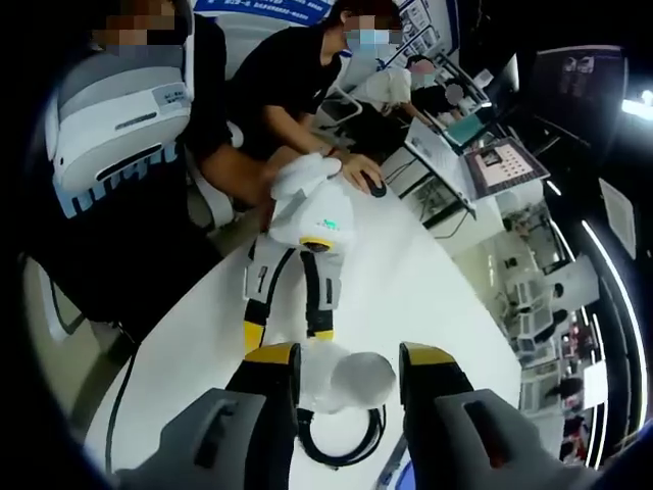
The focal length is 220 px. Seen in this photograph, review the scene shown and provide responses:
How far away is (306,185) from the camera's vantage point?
153 millimetres

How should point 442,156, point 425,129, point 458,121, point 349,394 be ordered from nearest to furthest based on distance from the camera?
1. point 349,394
2. point 442,156
3. point 425,129
4. point 458,121

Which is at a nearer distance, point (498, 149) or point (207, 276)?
point (207, 276)

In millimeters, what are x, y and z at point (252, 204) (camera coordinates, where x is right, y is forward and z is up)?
(-128, 274, 61)

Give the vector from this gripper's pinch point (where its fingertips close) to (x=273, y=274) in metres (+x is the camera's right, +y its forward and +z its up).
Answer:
(-0.080, 0.071, 0.032)

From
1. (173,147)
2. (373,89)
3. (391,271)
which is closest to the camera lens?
(173,147)

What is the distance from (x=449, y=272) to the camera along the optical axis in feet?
1.81

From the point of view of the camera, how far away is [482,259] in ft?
10.02

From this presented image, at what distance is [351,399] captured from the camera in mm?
89

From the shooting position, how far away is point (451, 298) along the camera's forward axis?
50.0 cm

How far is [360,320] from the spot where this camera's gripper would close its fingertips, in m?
0.20

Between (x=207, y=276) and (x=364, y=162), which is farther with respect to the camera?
(x=364, y=162)

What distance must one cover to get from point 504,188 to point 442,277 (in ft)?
0.95

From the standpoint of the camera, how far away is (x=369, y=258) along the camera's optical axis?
39.1cm

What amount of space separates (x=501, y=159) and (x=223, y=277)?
30.12 inches

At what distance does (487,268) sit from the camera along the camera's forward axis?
3047 millimetres

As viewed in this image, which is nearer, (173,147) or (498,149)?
(173,147)

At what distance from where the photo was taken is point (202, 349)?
18.0 centimetres

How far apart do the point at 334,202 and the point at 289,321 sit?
0.556 feet

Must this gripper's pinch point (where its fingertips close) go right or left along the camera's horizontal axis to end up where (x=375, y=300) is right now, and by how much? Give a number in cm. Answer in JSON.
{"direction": "right", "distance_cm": 3.9}

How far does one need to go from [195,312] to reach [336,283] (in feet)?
0.54

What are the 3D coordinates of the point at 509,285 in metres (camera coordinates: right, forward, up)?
(2.652, 2.754, -0.585)

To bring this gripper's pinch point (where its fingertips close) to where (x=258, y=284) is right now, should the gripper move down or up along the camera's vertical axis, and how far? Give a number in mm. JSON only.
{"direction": "up", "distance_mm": 23}

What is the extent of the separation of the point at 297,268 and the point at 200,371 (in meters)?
0.19

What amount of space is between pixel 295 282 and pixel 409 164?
1628 mm

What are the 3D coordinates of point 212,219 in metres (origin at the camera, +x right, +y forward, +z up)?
(-0.316, 0.443, 0.069)

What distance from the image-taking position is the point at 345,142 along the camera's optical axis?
1.62 meters
